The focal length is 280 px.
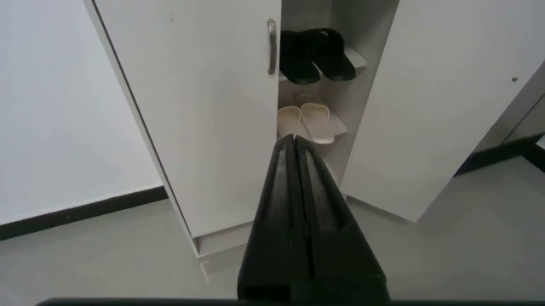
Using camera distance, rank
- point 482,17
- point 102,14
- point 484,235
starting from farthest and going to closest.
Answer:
point 484,235 → point 482,17 → point 102,14

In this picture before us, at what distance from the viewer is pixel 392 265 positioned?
845mm

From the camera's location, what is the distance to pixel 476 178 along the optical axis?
106.8 centimetres

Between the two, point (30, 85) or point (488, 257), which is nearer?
point (30, 85)

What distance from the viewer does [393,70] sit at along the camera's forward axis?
535 millimetres

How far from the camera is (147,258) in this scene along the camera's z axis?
83.4 cm

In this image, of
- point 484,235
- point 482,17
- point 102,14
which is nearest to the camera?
point 102,14

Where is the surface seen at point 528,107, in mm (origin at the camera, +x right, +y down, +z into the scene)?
(866, -162, 923)

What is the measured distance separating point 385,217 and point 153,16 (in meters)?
0.900

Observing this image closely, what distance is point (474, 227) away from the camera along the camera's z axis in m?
0.943

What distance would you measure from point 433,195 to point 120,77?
696 mm

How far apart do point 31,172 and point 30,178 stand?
0.80 inches

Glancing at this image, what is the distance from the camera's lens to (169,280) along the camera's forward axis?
2.605ft

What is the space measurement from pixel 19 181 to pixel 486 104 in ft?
3.635

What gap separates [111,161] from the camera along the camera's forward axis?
800mm

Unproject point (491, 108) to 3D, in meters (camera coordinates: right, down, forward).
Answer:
(0.396, -0.085, 0.491)

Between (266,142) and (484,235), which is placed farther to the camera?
(484,235)

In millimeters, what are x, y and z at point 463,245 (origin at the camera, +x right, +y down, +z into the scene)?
(635, 292, 902)

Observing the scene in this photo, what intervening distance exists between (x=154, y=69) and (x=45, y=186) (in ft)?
2.169

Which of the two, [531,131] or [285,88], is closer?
[285,88]

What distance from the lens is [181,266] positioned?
822 millimetres

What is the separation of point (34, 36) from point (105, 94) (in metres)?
0.162

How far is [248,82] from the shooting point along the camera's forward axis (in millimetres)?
455
